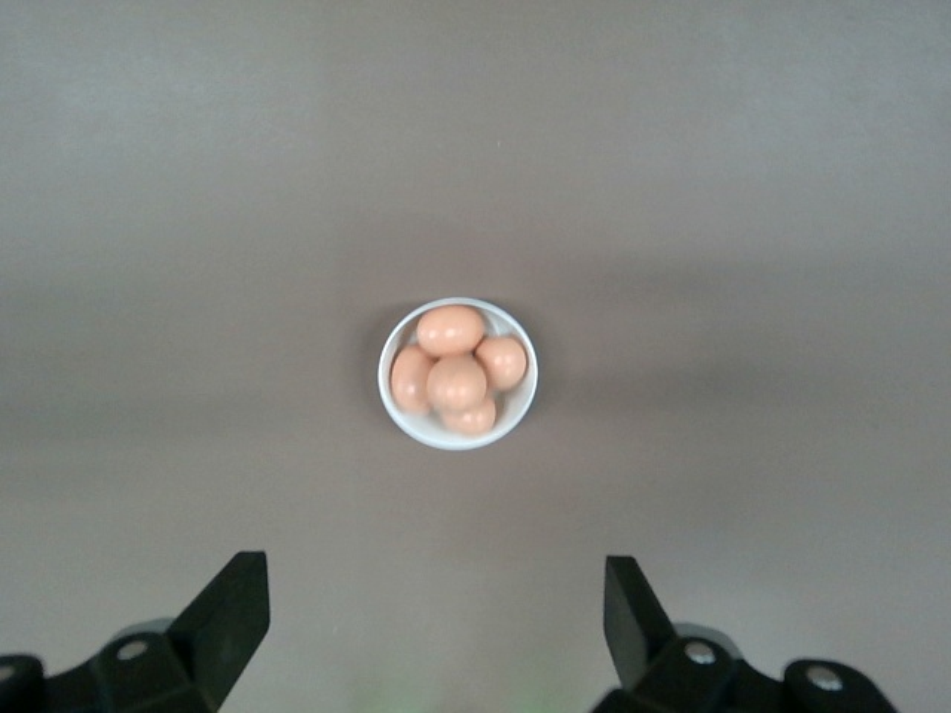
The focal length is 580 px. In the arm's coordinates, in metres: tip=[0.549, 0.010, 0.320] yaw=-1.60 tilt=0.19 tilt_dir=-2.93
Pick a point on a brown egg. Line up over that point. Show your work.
Brown egg: at (450, 330)
Spot straight below the gripper: (443, 334)
Error right in the picture ≈ 0.006 m
Error up in the picture ≈ 0.002 m
Picture right, in the arm's axes = (cos(yaw), sin(yaw)) = (cos(-1.60), sin(-1.60)) = (-0.029, -1.000)
Picture up, in the arm's axes = (-sin(yaw), cos(yaw)) = (1.000, -0.029)
Move = error right * picture right + error up * picture up = 0.006 * (-0.029, -1.000) + 0.002 * (1.000, -0.029) = (0.002, -0.006) m
New position = tip + move = (0.549, 0.010) + (0.002, -0.006) = (0.551, 0.004) m
Length of the move = sqrt(0.002^2 + (-0.006)^2) = 0.006 m
Lined up already (within 0.02 m)? 0.006 < 0.02, so yes
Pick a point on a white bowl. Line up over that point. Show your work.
White bowl: at (427, 430)
Spot straight below the gripper: (443, 334)
Error right in the picture ≈ -0.015 m
Error up in the picture ≈ -0.081 m
Picture right, in the arm's axes = (cos(yaw), sin(yaw)) = (cos(-1.60), sin(-1.60)) = (-0.029, -1.000)
Picture up, in the arm's axes = (-sin(yaw), cos(yaw)) = (1.000, -0.029)
Move = error right * picture right + error up * picture up = -0.015 * (-0.029, -1.000) + (-0.081) * (1.000, -0.029) = (-0.081, 0.017) m
New position = tip + move = (0.549, 0.010) + (-0.081, 0.017) = (0.468, 0.027) m
Length of the move = sqrt((-0.081)^2 + 0.017^2) = 0.083 m
Lined up already (within 0.02 m)? 0.083 >= 0.02, so no
